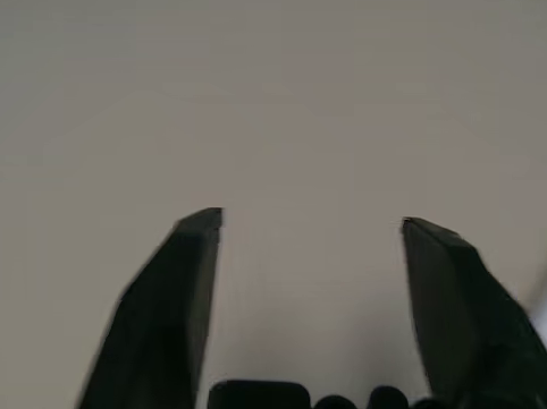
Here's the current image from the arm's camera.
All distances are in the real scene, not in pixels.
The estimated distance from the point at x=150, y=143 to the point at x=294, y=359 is 18.1 centimeters.
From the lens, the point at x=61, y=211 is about 27.9 centimeters away.
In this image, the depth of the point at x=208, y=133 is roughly 29.1 centimeters.
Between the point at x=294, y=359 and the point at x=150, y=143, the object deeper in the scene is the point at x=150, y=143.
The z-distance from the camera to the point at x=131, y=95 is 34.7 centimeters.
